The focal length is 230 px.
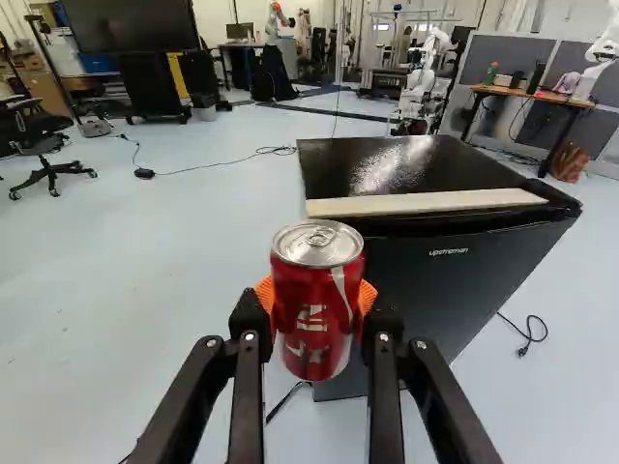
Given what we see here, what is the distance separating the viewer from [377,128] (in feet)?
11.866

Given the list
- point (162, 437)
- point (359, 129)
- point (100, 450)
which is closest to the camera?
point (162, 437)

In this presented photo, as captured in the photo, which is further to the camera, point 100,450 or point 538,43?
point 538,43

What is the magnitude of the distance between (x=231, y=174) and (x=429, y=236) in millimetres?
2255

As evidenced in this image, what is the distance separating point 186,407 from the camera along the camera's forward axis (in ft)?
0.298

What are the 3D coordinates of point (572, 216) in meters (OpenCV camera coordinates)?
(0.437, -0.046, 0.387)

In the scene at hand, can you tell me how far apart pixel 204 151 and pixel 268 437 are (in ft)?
9.535

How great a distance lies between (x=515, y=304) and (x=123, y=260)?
2.193 meters

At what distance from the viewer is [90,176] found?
2211 mm

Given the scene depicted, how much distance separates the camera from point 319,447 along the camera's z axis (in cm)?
72.0

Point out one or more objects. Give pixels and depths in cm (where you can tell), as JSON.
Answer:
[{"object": "pale strip", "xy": [427, 204], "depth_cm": 40.2}, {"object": "red can", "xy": [311, 333]}]

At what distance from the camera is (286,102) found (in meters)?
4.985

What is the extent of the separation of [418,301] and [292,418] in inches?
24.78

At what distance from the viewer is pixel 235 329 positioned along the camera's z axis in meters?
0.134

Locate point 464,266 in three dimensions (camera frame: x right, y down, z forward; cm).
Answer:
(27.1, 4.4, 42.7)

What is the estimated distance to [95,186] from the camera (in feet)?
6.764

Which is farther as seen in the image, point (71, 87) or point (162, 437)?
point (71, 87)

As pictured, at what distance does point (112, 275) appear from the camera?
1.245m
